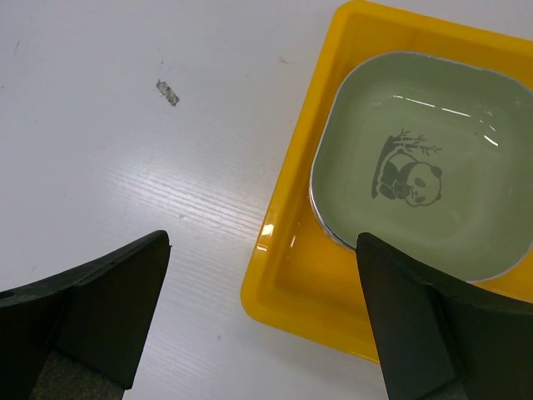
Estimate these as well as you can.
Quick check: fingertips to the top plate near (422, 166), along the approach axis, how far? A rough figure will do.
4 inches.
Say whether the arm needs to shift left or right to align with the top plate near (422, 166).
Right.
